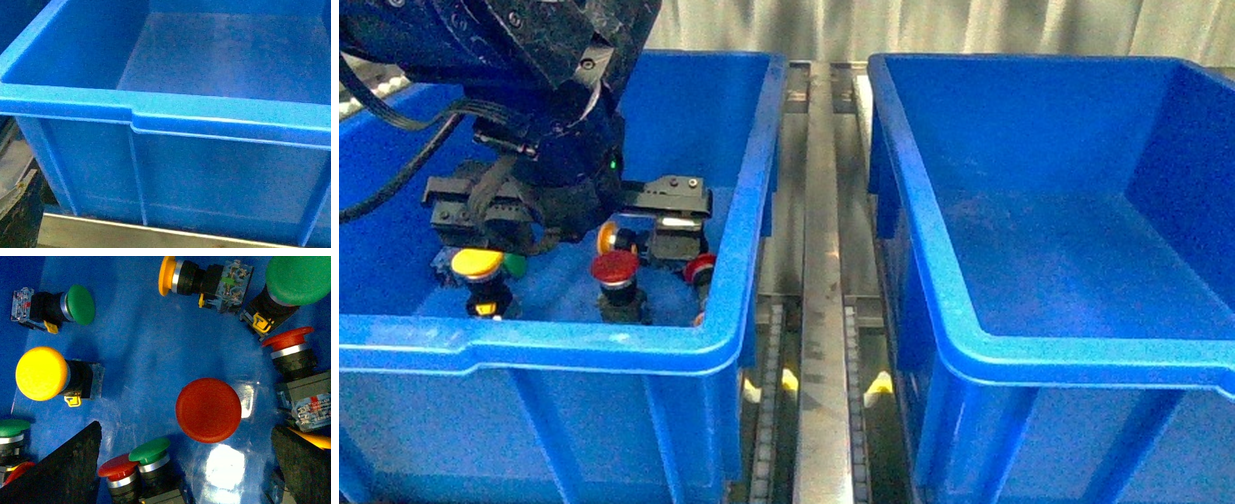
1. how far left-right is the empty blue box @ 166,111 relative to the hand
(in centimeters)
0.3 cm to the left
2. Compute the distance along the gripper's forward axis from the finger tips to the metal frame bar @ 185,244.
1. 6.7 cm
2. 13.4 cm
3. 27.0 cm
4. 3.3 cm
2
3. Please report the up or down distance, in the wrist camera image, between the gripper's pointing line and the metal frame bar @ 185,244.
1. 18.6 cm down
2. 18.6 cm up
1
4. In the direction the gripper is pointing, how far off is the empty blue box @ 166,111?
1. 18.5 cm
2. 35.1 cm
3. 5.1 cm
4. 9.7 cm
4
